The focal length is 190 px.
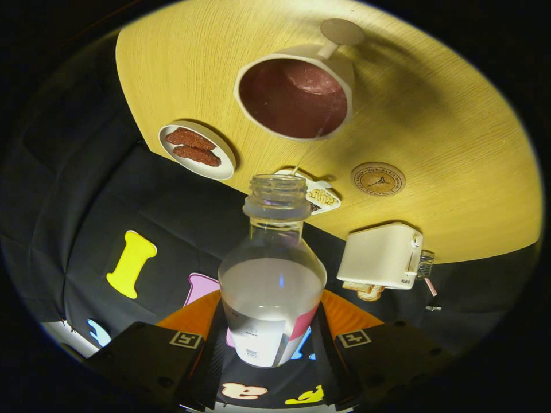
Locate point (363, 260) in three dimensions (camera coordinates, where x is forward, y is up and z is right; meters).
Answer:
(0.404, -0.147, 0.213)

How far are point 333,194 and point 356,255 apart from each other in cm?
20.7

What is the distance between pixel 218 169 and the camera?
47.4 centimetres

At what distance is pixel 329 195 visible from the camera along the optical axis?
389mm

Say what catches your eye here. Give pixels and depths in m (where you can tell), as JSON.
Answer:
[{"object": "white toaster", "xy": [381, 256], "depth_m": 0.350}, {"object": "coaster", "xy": [377, 179], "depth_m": 0.297}, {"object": "bottle", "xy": [272, 281], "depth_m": 0.081}, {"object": "plate", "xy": [225, 165]}, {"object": "table", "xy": [445, 144]}, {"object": "cup", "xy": [295, 94]}]

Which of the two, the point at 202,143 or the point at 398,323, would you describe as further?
the point at 202,143

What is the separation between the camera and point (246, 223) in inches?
26.81

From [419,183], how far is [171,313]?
87.6 cm

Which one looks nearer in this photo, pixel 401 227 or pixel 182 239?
pixel 401 227

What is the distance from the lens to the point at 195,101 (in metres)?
0.272

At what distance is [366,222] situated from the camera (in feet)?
1.562

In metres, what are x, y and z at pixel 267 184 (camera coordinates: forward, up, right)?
(0.087, 0.012, -0.004)

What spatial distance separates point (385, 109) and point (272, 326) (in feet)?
0.889

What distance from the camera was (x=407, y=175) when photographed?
0.855 ft

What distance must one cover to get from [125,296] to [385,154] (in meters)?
0.986

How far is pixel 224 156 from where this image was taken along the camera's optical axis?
410 mm

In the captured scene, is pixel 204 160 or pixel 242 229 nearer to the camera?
pixel 204 160

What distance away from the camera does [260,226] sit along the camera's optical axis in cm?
9.0
